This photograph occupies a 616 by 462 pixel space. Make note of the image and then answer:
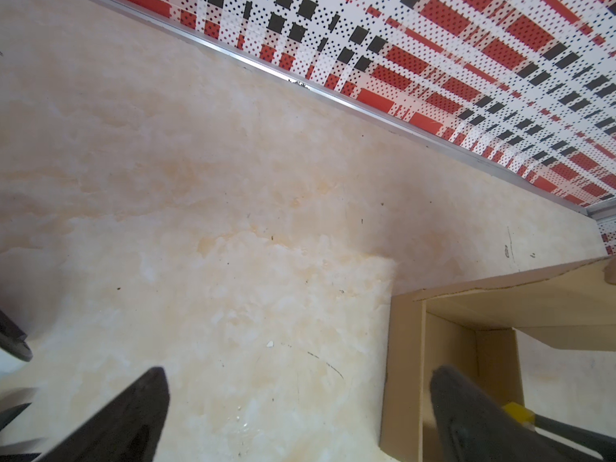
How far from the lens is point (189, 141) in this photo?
29.8 centimetres

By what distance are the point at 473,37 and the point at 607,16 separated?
5.92 inches

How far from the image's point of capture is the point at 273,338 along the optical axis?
0.899ft

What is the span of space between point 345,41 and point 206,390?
43.6cm

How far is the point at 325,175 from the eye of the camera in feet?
1.20

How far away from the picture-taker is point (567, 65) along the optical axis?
16.16 inches

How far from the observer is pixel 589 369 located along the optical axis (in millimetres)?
481

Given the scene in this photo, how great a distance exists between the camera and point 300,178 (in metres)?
0.35

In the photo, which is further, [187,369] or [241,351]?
[241,351]

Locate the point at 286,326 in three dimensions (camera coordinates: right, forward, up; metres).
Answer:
(-0.022, 0.283, -0.092)

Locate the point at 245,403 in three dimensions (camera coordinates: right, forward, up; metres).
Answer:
(-0.056, 0.246, -0.145)

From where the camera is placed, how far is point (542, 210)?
58.0 centimetres

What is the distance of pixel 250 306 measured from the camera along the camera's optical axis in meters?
0.27

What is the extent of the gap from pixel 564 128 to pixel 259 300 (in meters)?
0.63

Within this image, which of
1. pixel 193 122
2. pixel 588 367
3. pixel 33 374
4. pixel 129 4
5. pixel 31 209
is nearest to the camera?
pixel 33 374

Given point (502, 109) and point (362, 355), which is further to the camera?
point (502, 109)

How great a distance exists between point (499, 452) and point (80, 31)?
438mm

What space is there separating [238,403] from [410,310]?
0.654 ft

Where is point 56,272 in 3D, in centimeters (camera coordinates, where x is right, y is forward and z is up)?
(-20.3, 21.6, -3.1)

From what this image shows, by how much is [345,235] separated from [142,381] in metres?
0.29

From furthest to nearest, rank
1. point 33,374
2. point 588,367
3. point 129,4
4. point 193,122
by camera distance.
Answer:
point 588,367, point 129,4, point 193,122, point 33,374

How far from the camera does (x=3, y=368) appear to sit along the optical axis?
151mm
